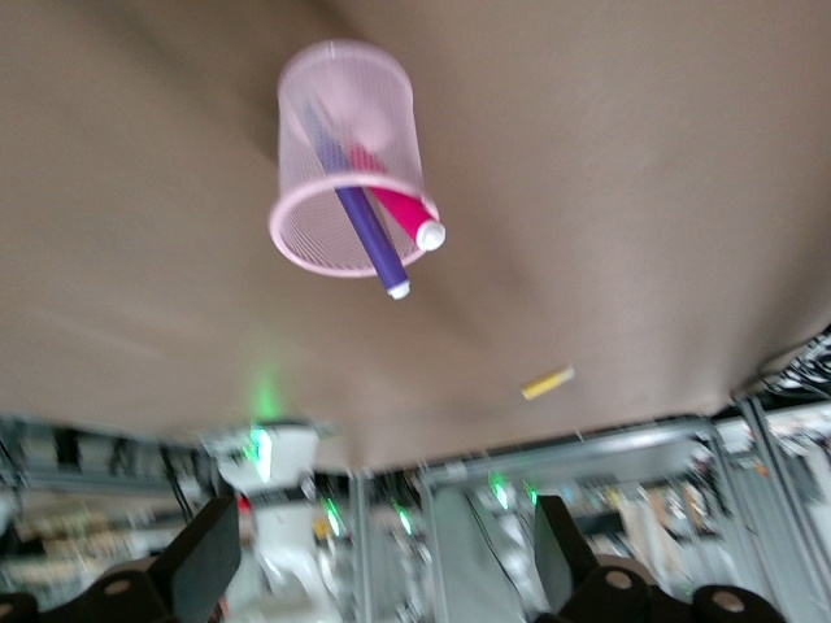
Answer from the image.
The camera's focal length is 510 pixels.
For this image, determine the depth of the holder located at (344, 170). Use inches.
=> Roughly 9.0 inches.
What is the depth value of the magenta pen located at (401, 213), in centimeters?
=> Maybe 25.2 centimeters.
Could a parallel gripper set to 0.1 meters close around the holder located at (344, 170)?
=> yep
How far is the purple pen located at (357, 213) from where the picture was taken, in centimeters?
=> Depth: 25.7 centimeters.
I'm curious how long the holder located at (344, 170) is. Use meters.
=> Maybe 0.131 meters.
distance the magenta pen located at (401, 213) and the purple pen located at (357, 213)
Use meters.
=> About 0.023 meters.
